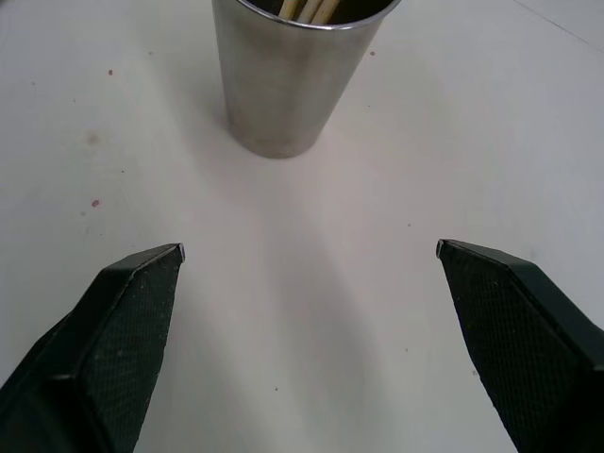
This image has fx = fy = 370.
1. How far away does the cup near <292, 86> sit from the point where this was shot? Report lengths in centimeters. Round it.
15 centimeters
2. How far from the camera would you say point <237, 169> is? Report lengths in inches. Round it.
8 inches
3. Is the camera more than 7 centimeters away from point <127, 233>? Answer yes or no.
Yes
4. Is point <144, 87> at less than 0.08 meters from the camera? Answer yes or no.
No
